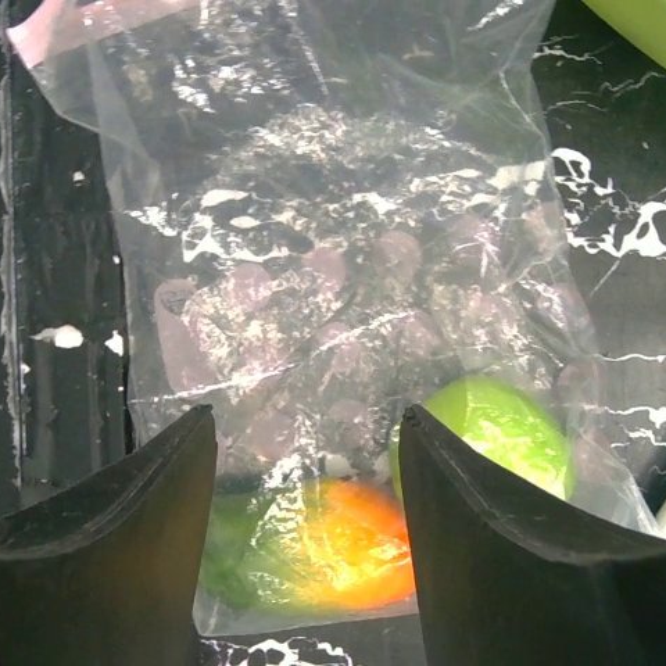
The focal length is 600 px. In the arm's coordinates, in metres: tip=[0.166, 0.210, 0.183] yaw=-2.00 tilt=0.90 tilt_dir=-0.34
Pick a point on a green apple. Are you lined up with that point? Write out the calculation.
Green apple: at (477, 405)
Where the gripper would land if lowered vertically: (342, 382)
Error right in the picture ≈ 0.059 m
Error up in the picture ≈ -0.007 m
Picture right, in the arm's axes = (cos(yaw), sin(yaw)) = (cos(-2.00), sin(-2.00)) = (-0.416, -0.909)
Picture up, in the arm's axes = (-sin(yaw), cos(yaw)) = (0.909, -0.416)
Move = error right · picture right + error up · picture up = 0.059 · (-0.416, -0.909) + (-0.007) · (0.909, -0.416) = (-0.031, -0.051) m
New position = tip + move = (0.166, 0.210) + (-0.031, -0.051) = (0.135, 0.159) m
Length of the move = √((-0.031)² + (-0.051)²) = 0.060 m
Lined up (within 0.02 m)? 0.060 ≥ 0.02, so no
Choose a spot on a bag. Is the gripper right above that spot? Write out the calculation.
Bag: at (318, 128)
Where the gripper would land if lowered vertically: (342, 382)
Error right in the picture ≈ -0.011 m
Error up in the picture ≈ 0.136 m
Picture right, in the arm's axes = (cos(yaw), sin(yaw)) = (cos(-2.00), sin(-2.00)) = (-0.416, -0.909)
Picture up, in the arm's axes = (-sin(yaw), cos(yaw)) = (0.909, -0.416)
Move = error right · picture right + error up · picture up = -0.011 · (-0.416, -0.909) + 0.136 · (0.909, -0.416) = (0.128, -0.047) m
New position = tip + move = (0.166, 0.210) + (0.128, -0.047) = (0.294, 0.163) m
Length of the move = √(0.128² + (-0.047)²) = 0.136 m
Lined up (within 0.02 m)? 0.136 ≥ 0.02, so no
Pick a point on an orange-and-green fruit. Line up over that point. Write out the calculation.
Orange-and-green fruit: at (305, 554)
Where the gripper would land if lowered vertically: (342, 382)
Error right in the picture ≈ -0.014 m
Error up in the picture ≈ -0.075 m
Picture right, in the arm's axes = (cos(yaw), sin(yaw)) = (cos(-2.00), sin(-2.00)) = (-0.416, -0.909)
Picture up, in the arm's axes = (-sin(yaw), cos(yaw)) = (0.909, -0.416)
Move = error right · picture right + error up · picture up = -0.014 · (-0.416, -0.909) + (-0.075) · (0.909, -0.416) = (-0.062, 0.044) m
New position = tip + move = (0.166, 0.210) + (-0.062, 0.044) = (0.104, 0.254) m
Length of the move = √((-0.062)² + 0.044²) = 0.076 m
Lined up before moving (within 0.02 m)? 0.076 ≥ 0.02, so no
